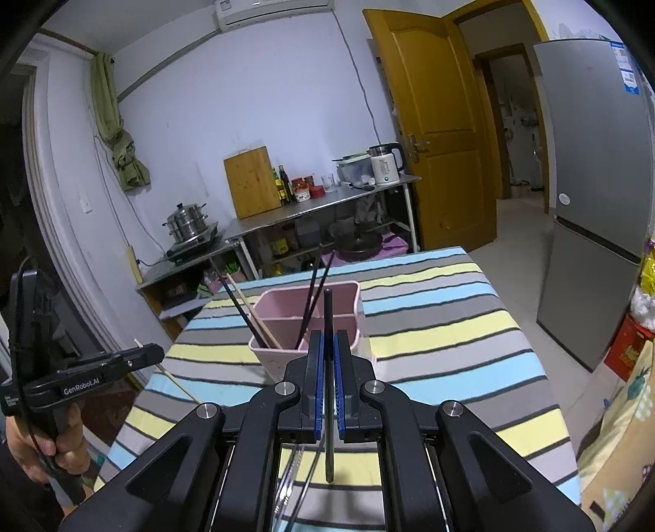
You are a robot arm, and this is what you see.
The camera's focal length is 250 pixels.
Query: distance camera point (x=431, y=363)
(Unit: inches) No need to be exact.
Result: 13 in or so.
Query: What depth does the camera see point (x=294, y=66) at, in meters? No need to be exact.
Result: About 1.30 m from the camera.
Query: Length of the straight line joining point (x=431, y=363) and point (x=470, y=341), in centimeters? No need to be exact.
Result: Somewhere around 7 cm.
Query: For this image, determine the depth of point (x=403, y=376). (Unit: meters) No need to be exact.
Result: It's 0.33 m away.
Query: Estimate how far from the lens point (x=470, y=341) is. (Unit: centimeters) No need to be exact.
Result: Roughly 33 cm.
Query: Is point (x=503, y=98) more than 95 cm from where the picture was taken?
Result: Yes.
